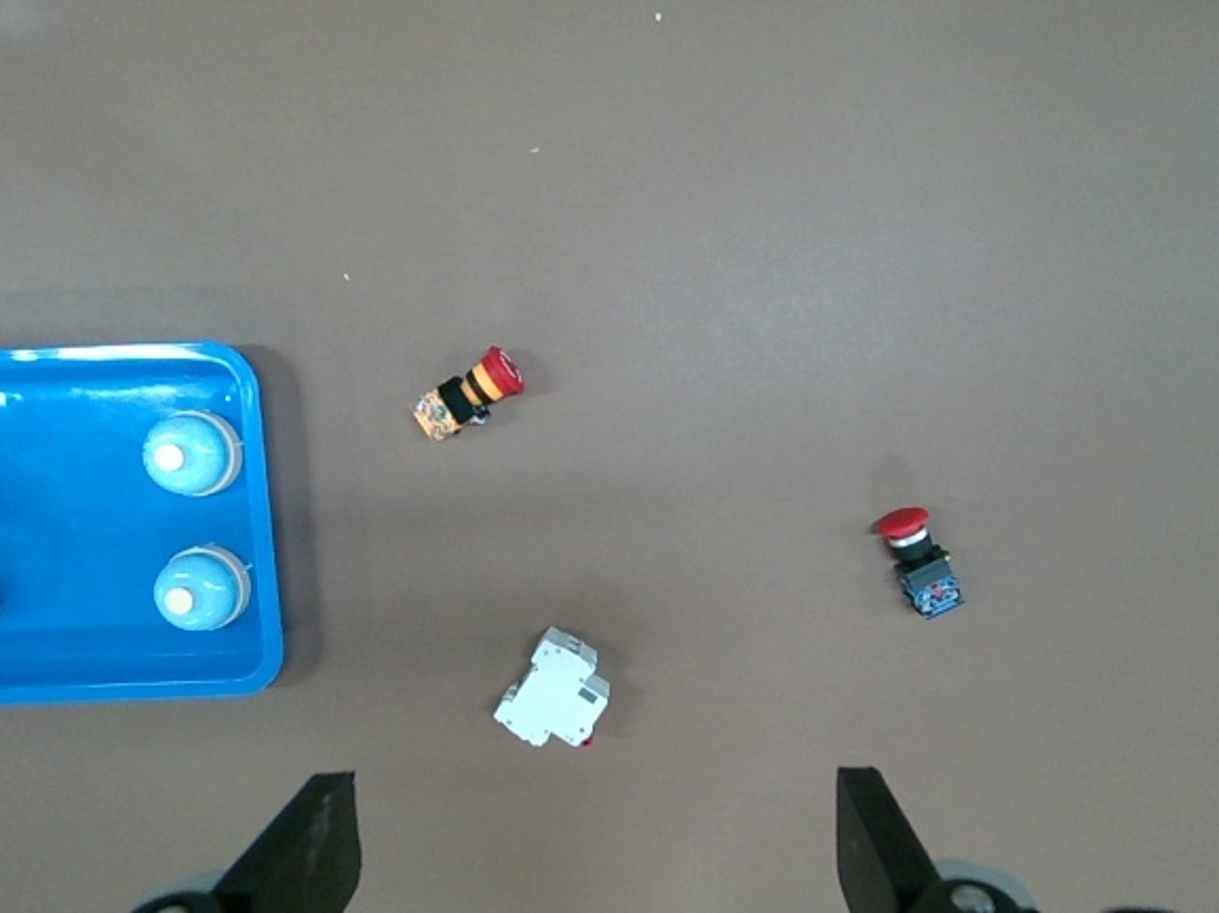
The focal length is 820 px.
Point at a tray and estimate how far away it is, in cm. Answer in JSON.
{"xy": [76, 536], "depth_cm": 62.6}
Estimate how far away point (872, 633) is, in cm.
63.5
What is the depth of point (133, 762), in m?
0.651
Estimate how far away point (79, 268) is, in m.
0.602
